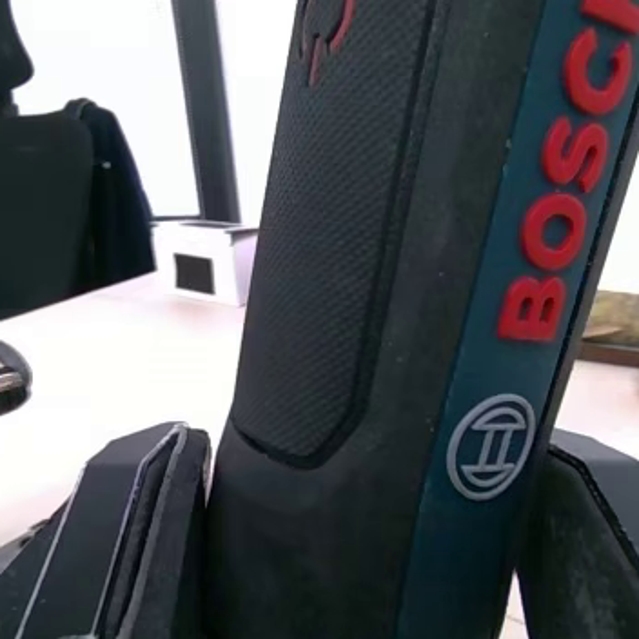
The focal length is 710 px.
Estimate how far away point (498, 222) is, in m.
0.060
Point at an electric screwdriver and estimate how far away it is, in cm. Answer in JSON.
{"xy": [460, 126], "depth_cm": 5.8}
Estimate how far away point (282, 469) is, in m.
0.071
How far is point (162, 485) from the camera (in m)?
0.075
